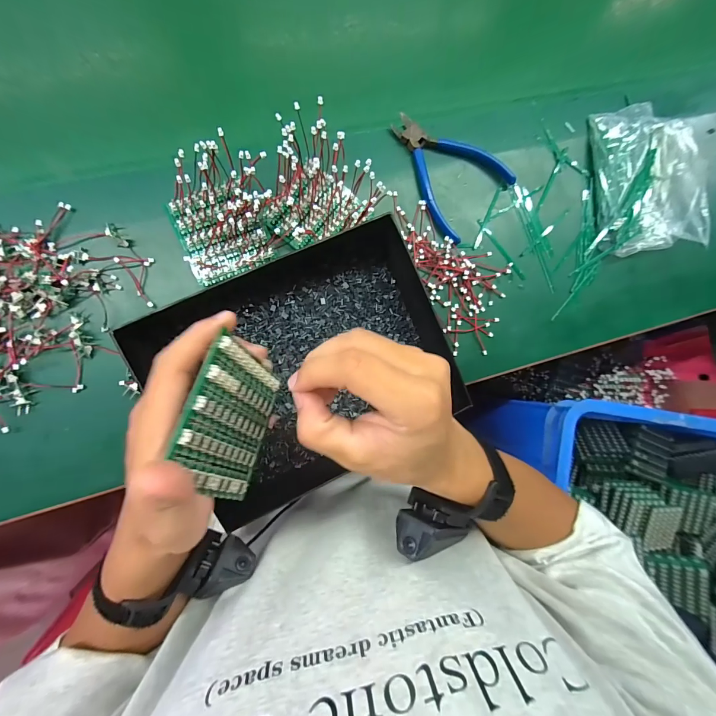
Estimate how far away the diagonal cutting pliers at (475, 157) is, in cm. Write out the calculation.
Opposite edges: (401, 113), (457, 244)
Actual size across the line of sight ≈ 15.8 cm
Size in the image = √((457 − 401)² + (244 − 113)²) = 142 px
Focal length ≈ 340 px
Distance from the camera = focal length × actual size / size in the image = 340 × 15.8 / 142 = 37.8 cm
